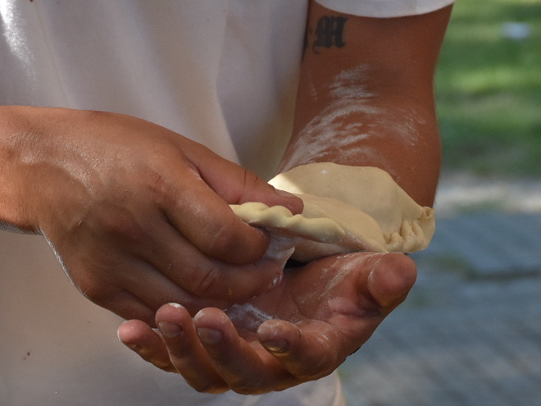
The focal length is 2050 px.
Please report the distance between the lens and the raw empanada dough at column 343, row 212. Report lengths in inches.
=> 45.3 in
